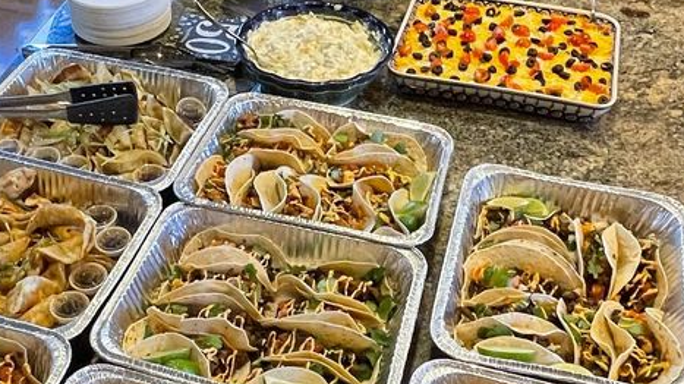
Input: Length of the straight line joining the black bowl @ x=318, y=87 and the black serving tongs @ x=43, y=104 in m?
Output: 0.34 meters
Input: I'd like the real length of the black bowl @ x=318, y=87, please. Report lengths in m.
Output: 0.19 meters
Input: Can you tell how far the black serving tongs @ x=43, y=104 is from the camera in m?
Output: 1.44 meters
